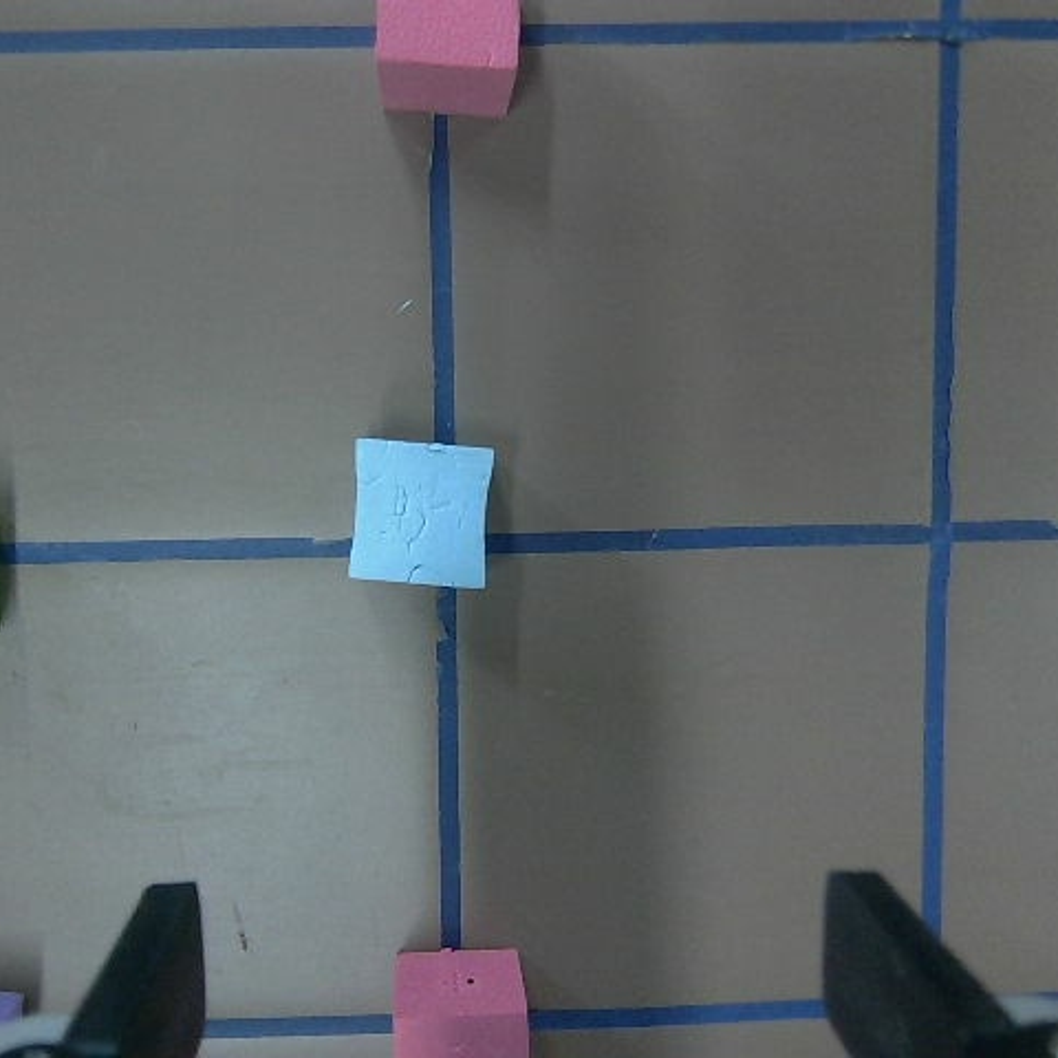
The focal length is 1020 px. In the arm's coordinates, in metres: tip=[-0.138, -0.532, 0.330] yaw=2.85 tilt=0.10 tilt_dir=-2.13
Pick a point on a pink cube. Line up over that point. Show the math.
Pink cube: at (448, 54)
Where the gripper would land: (441, 637)
Error right in the picture: about 0.007 m
Error up in the picture: about 0.255 m
Picture right, in the arm's axes = (cos(yaw), sin(yaw)) = (cos(2.85), sin(2.85)) = (-0.958, 0.287)
Picture up, in the arm's axes = (-sin(yaw), cos(yaw)) = (-0.287, -0.958)
Move = error right * picture right + error up * picture up = 0.007 * (-0.958, 0.287) + 0.255 * (-0.287, -0.958) = (-0.080, -0.242) m
Goal = tip + move = (-0.138, -0.532) + (-0.080, -0.242) = (-0.218, -0.774) m
Distance to move = sqrt((-0.080)^2 + (-0.242)^2) = 0.255 m
Lined up before moving (within 0.02 m)? 0.255 >= 0.02, so no
